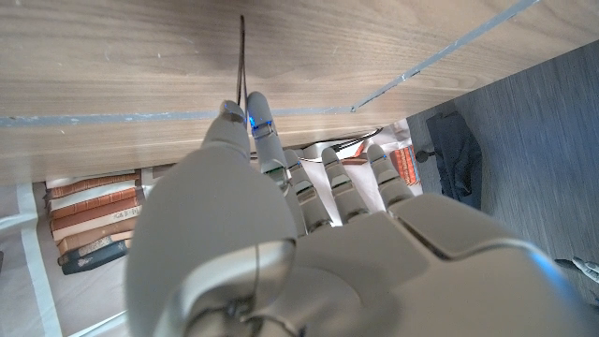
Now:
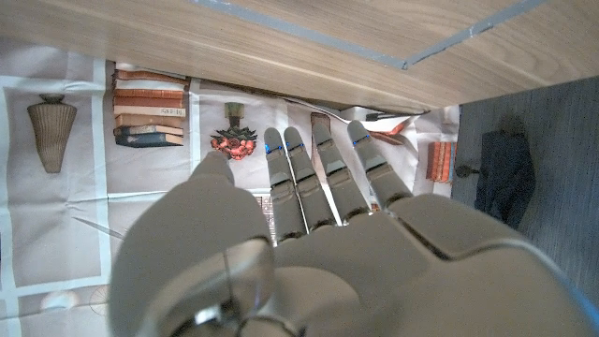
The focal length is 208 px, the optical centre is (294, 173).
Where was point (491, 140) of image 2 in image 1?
[434, 124]
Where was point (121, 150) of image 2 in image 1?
[72, 279]
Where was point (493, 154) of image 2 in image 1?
[440, 135]
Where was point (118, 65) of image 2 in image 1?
[49, 184]
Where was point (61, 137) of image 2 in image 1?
out of view
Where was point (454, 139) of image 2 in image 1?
[409, 143]
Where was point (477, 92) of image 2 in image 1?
[418, 107]
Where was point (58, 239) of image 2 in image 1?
out of view
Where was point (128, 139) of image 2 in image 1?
[79, 264]
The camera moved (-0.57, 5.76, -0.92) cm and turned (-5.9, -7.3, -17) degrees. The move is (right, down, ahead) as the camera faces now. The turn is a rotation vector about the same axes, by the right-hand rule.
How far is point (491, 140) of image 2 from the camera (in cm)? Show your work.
Match in image 1: (434, 124)
Lens distortion: small
With the camera's turn undone = (434, 124) rotated by (5.9, 7.3, 17) degrees = (493, 148)
Shift in y = 148 - 140 = 8 px, too small to triangulate
Depth ~ 126.3 cm
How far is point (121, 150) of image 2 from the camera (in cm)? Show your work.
Match in image 1: (72, 279)
Lens distortion: small, but non-square pixels can throw off triangulation
Depth ~ 40.9 cm
